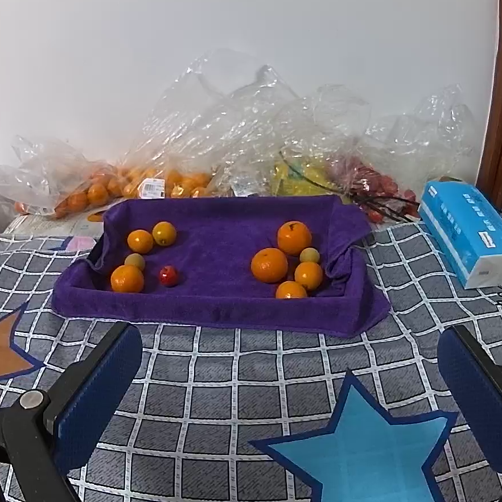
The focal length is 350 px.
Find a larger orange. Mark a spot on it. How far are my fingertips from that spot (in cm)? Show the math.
Where the fingertips would meet: at (293, 322), depth: about 12.9 cm
Larger orange: at (269, 263), depth: about 38.9 cm
Forward = object depth - fingertip depth = 38.9 - 12.9 = 26.0 cm
Right of the fingertips: about -2.4 cm
Down from the fingertips: about 0.6 cm
Total distance = sqrt(forward^2 + right^2 + down^2) = sqrt(26.0^2 + (-2.4)^2 + 0.6^2) = 26.1 cm
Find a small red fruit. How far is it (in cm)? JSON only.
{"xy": [168, 276], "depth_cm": 38.9}
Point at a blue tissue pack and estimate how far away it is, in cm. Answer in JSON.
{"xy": [484, 252], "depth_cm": 34.9}
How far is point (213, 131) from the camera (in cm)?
55.4
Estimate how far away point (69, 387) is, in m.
0.067
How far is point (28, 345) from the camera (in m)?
0.302
